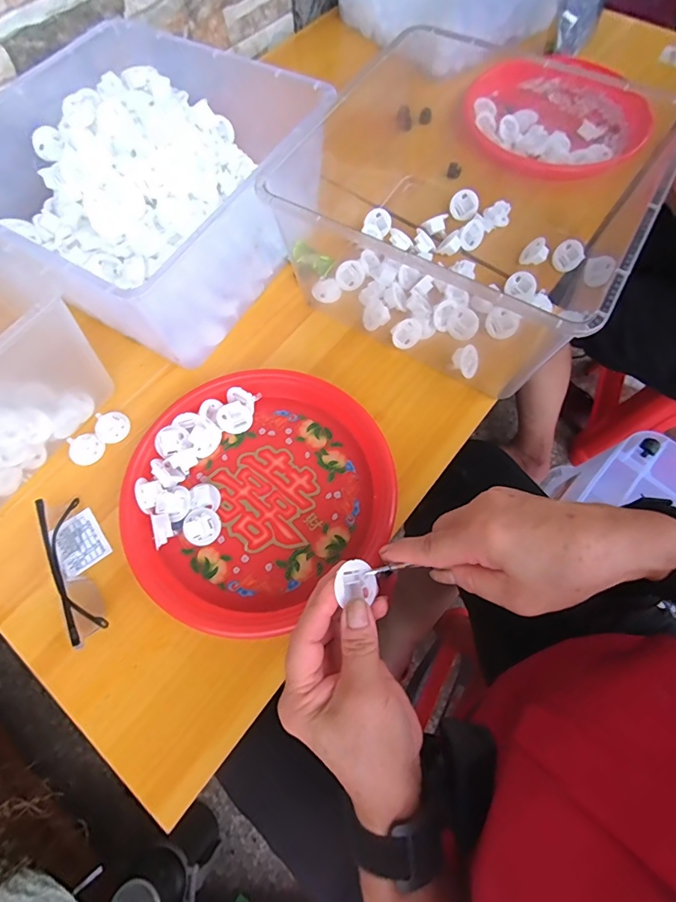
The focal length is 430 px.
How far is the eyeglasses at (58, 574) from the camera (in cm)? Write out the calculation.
Edge pixels: (40, 498), (77, 648)
Actual span: about 13.3 cm
Span in pixels = sqrt((77 - 40)^2 + (648 - 498)^2) = 154 px
Depth = focal length * actual span / span in pixels = 430 * 13.3 / 154 = 37.1 cm
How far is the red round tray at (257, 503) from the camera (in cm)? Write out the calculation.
Edge pixels: (118, 505), (398, 503)
Actual span: about 25.8 cm
Span in pixels = sqrt((398 - 118)^2 + (505 - 503)^2) = 280 px
Depth = focal length * actual span / span in pixels = 430 * 25.8 / 280 = 39.6 cm
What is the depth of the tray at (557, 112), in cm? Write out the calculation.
Edge pixels: (466, 90), (643, 146)
Actual span: about 25.0 cm
Span in pixels = sqrt((643 - 466)^2 + (146 - 90)^2) = 186 px
Depth = focal length * actual span / span in pixels = 430 * 25.0 / 186 = 57.8 cm
